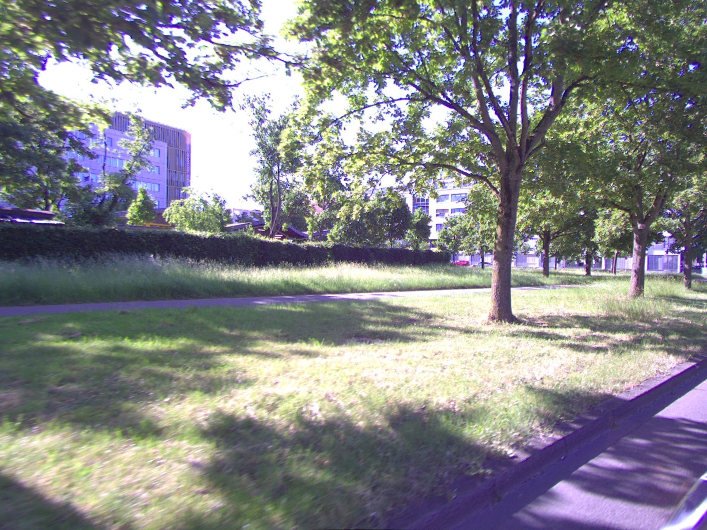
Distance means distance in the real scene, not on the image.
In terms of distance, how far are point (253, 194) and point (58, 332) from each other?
40.9 m

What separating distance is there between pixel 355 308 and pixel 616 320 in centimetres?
602

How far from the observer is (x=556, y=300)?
13.7m

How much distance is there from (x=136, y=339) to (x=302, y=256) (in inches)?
1100

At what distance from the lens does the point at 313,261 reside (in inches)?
1415

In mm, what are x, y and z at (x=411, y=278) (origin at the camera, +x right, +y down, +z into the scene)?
(2642, 583, 19841)

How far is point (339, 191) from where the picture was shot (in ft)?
41.2

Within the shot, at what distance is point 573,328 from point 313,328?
5232 millimetres

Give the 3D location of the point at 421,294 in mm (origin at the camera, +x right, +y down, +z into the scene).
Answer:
(2471, 1032, 15874)

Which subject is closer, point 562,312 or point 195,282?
point 562,312

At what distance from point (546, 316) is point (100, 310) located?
10251mm

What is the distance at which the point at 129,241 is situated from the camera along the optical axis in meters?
23.4

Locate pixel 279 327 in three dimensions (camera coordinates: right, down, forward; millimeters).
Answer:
(-1459, 1168, 8639)

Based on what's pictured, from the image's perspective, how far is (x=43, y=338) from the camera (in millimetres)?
6724

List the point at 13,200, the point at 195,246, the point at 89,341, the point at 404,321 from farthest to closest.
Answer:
the point at 13,200 > the point at 195,246 > the point at 404,321 > the point at 89,341

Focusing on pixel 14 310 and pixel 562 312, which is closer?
pixel 14 310

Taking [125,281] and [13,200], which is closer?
[125,281]

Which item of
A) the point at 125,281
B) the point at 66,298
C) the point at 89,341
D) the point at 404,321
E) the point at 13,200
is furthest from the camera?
the point at 13,200

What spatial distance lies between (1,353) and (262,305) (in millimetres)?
5921

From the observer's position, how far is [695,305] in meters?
13.7

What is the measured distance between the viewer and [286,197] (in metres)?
34.7

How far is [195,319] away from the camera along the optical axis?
8870 millimetres

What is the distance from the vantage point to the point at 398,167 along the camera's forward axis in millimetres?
11664
